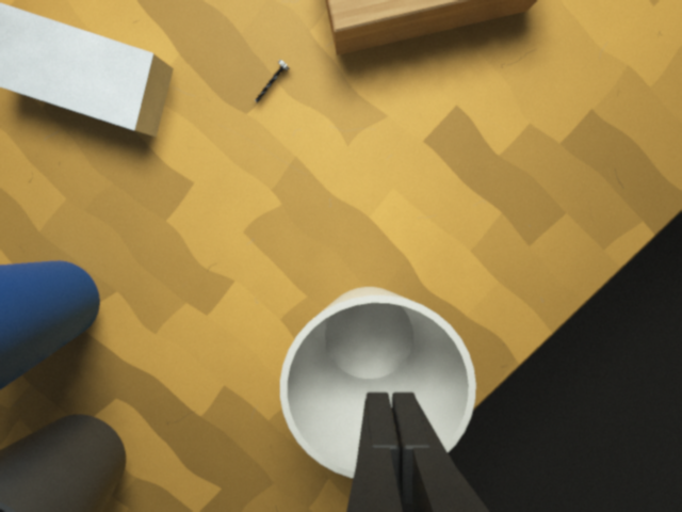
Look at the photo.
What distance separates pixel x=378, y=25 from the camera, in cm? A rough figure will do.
21cm.
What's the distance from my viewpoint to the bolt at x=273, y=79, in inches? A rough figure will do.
9in.
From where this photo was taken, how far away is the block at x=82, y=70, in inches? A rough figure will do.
9in.
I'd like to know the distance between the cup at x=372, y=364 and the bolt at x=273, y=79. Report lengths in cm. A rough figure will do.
17cm.
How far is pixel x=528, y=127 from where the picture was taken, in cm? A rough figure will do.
24cm.
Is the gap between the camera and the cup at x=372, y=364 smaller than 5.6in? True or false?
False.
